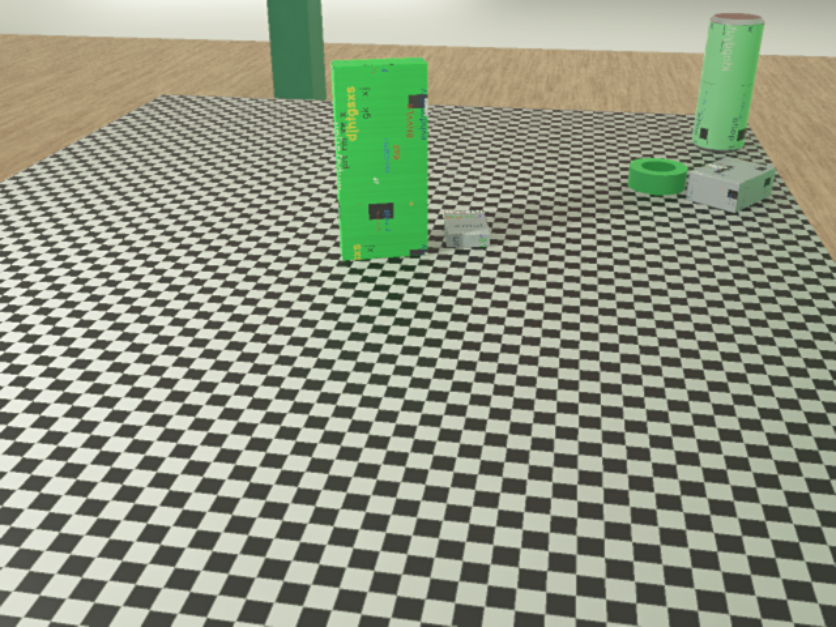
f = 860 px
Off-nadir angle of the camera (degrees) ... 63
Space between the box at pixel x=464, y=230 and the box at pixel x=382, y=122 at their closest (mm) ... 17
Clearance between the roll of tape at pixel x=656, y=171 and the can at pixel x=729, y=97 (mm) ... 105
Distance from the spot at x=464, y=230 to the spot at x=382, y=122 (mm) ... 116
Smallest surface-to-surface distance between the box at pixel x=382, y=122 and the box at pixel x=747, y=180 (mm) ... 259
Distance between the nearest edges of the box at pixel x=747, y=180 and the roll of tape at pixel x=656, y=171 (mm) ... 14
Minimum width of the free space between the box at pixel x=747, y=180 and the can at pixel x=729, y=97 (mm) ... 97
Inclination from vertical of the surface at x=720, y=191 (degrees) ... 0
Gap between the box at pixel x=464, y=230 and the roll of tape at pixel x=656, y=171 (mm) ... 167
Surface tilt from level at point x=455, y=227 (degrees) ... 1
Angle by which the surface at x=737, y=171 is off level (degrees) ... 0
